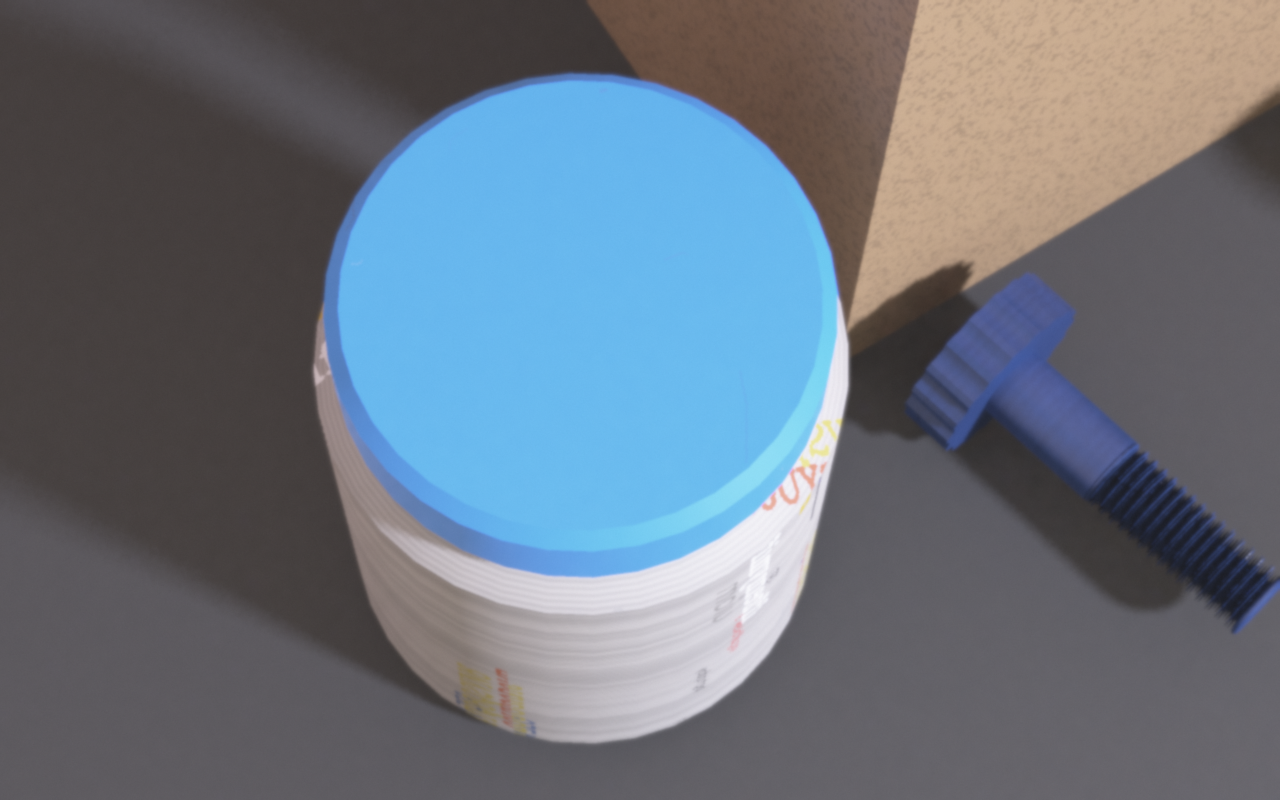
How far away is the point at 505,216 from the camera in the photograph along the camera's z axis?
0.36 m

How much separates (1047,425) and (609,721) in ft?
0.26

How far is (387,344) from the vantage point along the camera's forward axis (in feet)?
1.16

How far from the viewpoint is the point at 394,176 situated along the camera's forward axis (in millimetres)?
362

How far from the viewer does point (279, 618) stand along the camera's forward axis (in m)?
0.44

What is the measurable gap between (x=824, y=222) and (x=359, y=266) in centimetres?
9.0

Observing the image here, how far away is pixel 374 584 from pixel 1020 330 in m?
0.10

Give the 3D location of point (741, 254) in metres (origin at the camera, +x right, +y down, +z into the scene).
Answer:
(0.013, -0.018, 0.359)

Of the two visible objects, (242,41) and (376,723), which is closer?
(376,723)

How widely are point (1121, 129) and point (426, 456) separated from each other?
0.14 metres

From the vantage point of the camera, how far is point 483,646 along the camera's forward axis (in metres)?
0.39

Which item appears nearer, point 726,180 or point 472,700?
point 726,180

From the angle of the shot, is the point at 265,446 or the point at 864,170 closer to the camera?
the point at 864,170

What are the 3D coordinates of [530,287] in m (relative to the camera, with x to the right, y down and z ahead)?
(-0.013, -0.014, 0.357)

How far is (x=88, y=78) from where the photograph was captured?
471 mm

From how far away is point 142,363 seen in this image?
17.89 inches

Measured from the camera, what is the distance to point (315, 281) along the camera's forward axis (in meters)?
0.46
